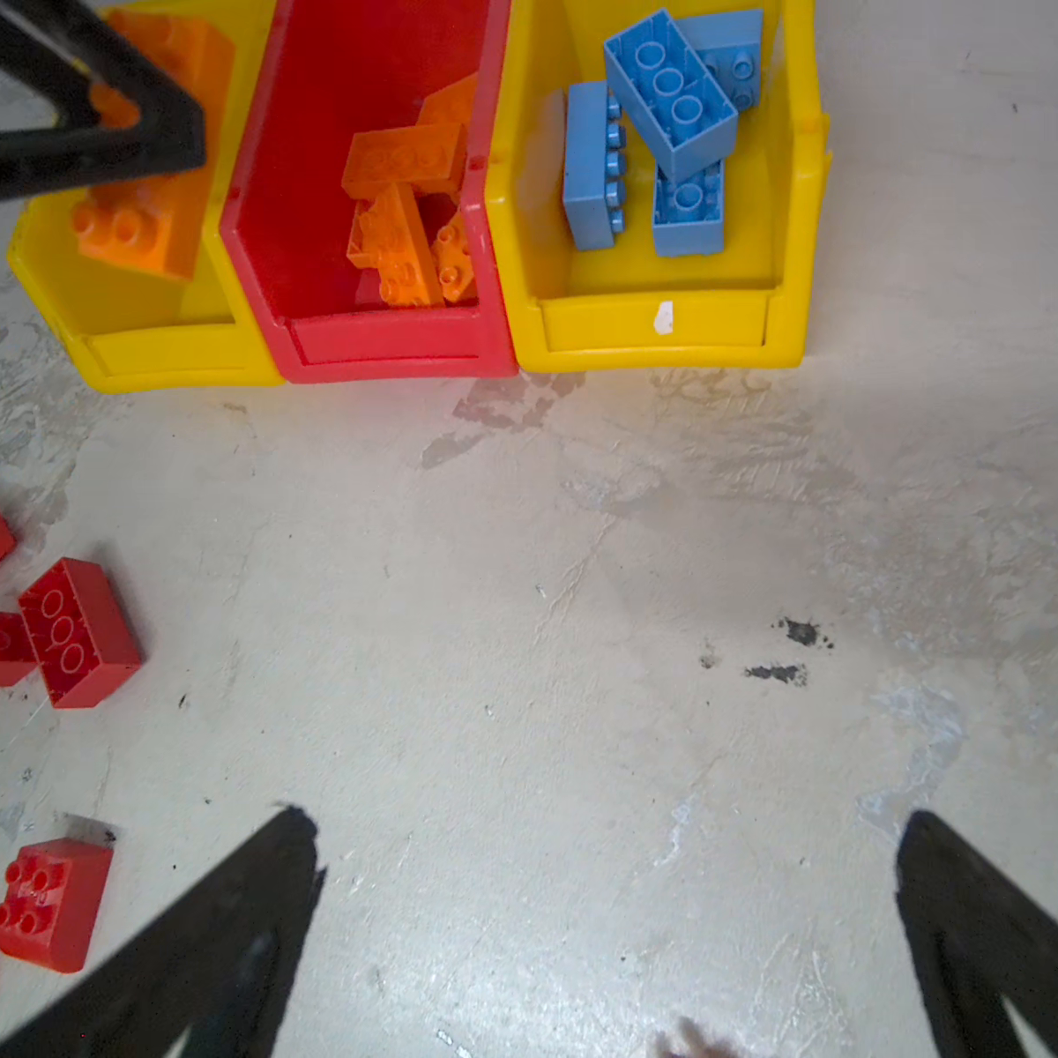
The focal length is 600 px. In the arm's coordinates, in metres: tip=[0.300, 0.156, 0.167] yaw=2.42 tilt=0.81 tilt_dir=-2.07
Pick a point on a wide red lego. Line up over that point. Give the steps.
Wide red lego: at (55, 875)
Going straight down, the gripper lands at: (686, 782)
Offset right in the picture: about -0.274 m
Offset up in the picture: about -0.038 m
Picture right, in the arm's axes = (cos(yaw), sin(yaw)) = (cos(2.42), sin(2.42)) = (-0.751, 0.661)
Picture up, in the arm's axes = (-sin(yaw), cos(yaw)) = (-0.661, -0.751)
Move = offset right * picture right + offset up * picture up = -0.274 * (-0.751, 0.661) + (-0.038) * (-0.661, -0.751) = (0.231, -0.153) m
Target = tip + move = (0.300, 0.156) + (0.231, -0.153) = (0.531, 0.003) m
Distance to move = sqrt(0.231^2 + (-0.153)^2) = 0.277 m
Lined up before the move (within 0.02 m)? 0.277 >= 0.02, so no
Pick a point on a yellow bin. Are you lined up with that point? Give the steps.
Yellow bin: at (149, 332)
Going straight down, the gripper lands at: (686, 782)
Offset right in the picture: about -0.252 m
Offset up in the picture: about 0.194 m
Picture right, in the arm's axes = (cos(yaw), sin(yaw)) = (cos(2.42), sin(2.42)) = (-0.751, 0.661)
Picture up, in the arm's axes = (-sin(yaw), cos(yaw)) = (-0.661, -0.751)
Move = offset right * picture right + offset up * picture up = -0.252 * (-0.751, 0.661) + 0.194 * (-0.661, -0.751) = (0.061, -0.312) m
Target = tip + move = (0.300, 0.156) + (0.061, -0.312) = (0.361, -0.156) m
Distance to move = sqrt(0.061^2 + (-0.312)^2) = 0.318 m
Lined up (within 0.02 m)? 0.318 >= 0.02, so no
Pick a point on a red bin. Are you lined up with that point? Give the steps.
Red bin: at (354, 60)
Going straight down, the gripper lands at: (686, 782)
Offset right in the picture: about -0.152 m
Offset up in the picture: about 0.331 m
Picture right, in the arm's axes = (cos(yaw), sin(yaw)) = (cos(2.42), sin(2.42)) = (-0.751, 0.661)
Picture up, in the arm's axes = (-sin(yaw), cos(yaw)) = (-0.661, -0.751)
Move = offset right * picture right + offset up * picture up = -0.152 * (-0.751, 0.661) + 0.331 * (-0.661, -0.751) = (-0.105, -0.349) m
Target = tip + move = (0.300, 0.156) + (-0.105, -0.349) = (0.195, -0.193) m
Distance to move = sqrt((-0.105)^2 + (-0.349)^2) = 0.364 m
Lined up (within 0.02 m)? 0.364 >= 0.02, so no
